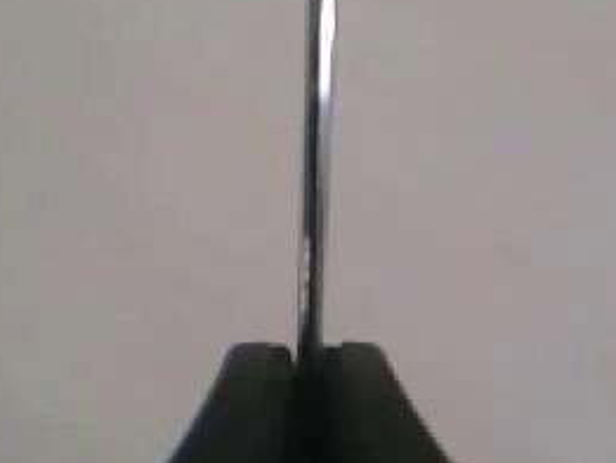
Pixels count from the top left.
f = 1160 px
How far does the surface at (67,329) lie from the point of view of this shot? Around 19.8 cm.
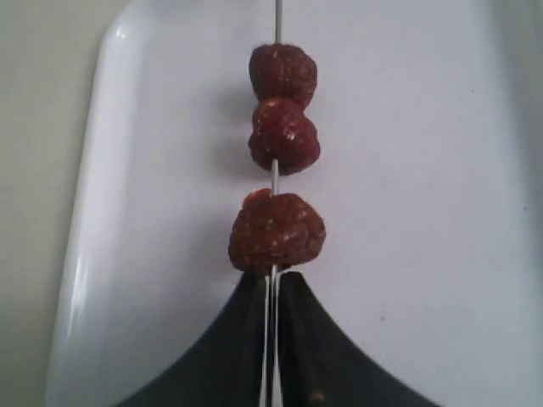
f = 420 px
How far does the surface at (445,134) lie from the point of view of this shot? Around 14.1 cm.
